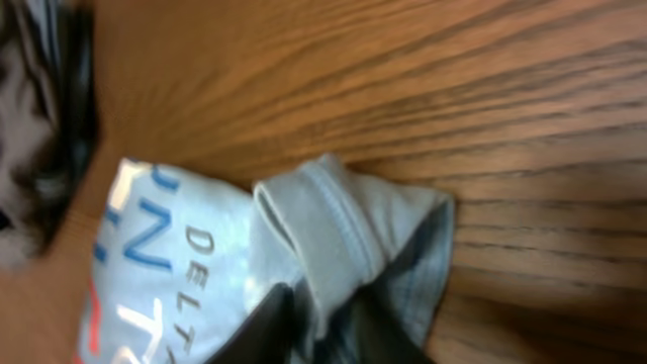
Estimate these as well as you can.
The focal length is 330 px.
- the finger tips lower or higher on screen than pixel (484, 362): higher
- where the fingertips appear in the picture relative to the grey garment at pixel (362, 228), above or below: below
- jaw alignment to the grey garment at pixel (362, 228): 1.1 cm to the right; 2.3 cm up
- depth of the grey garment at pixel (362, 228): 8.8 cm
